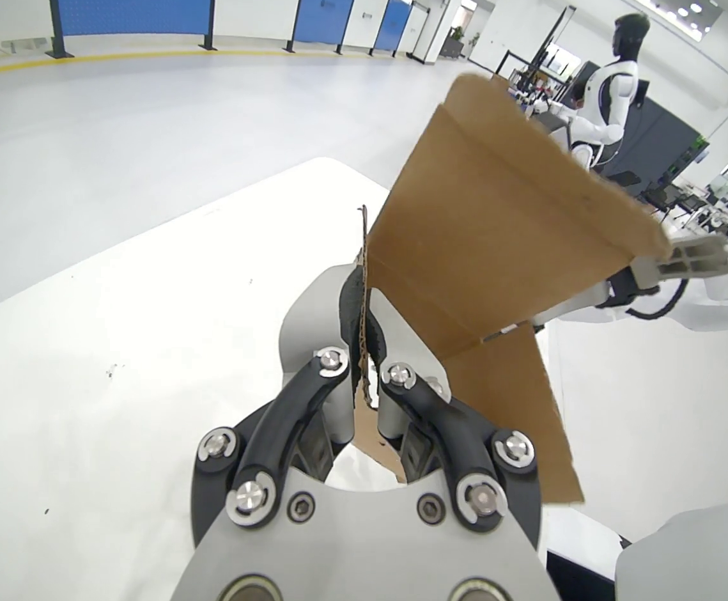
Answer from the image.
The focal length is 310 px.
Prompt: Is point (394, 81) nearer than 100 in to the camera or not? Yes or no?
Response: No.

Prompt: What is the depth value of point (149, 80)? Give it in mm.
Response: Roughly 2013 mm from the viewpoint.

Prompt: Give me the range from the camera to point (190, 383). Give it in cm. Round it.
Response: Around 29 cm.

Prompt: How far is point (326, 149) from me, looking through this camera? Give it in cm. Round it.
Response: The depth is 232 cm.

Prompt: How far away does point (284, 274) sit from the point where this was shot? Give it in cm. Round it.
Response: Maybe 42 cm.

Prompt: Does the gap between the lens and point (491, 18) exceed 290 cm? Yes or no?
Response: Yes.

